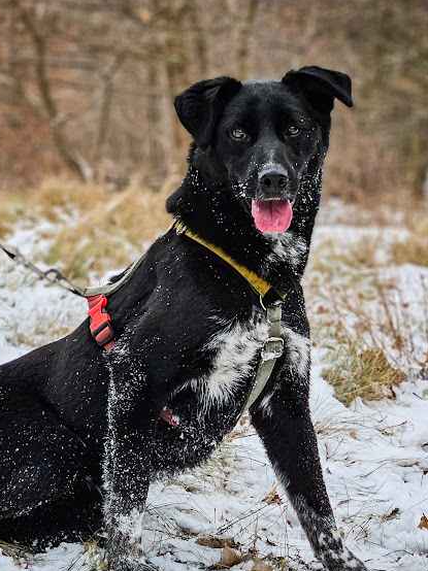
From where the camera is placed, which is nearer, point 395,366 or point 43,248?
point 395,366

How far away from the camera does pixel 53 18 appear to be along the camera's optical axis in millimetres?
11351

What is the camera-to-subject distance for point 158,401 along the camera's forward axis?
7.49ft

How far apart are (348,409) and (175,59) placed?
742 centimetres

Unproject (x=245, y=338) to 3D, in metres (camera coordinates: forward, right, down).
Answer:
(2.29, 0.11, 0.18)

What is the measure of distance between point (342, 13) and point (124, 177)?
4.79 meters

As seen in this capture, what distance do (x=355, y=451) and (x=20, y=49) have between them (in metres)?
10.4

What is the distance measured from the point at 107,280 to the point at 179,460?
0.89 metres

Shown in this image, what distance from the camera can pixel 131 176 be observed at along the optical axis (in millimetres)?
9651

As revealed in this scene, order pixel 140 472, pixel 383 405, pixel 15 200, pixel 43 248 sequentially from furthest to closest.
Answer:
1. pixel 15 200
2. pixel 43 248
3. pixel 383 405
4. pixel 140 472

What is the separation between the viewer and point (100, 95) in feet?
37.5

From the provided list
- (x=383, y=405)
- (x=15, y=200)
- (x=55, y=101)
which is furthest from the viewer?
(x=55, y=101)

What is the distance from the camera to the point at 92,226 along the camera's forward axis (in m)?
6.45

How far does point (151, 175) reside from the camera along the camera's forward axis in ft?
34.8

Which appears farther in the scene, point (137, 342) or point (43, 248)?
point (43, 248)

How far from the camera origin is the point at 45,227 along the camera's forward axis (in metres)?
6.57

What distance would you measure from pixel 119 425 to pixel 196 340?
1.29 ft

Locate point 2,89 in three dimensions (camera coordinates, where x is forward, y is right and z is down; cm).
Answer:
(1210, -374, -347)

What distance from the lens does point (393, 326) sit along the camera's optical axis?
14.6 ft

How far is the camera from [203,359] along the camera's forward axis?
2284 mm

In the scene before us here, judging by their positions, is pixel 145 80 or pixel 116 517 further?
pixel 145 80

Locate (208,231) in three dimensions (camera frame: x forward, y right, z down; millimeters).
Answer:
(2379, -19, -186)

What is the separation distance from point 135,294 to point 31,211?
16.1ft
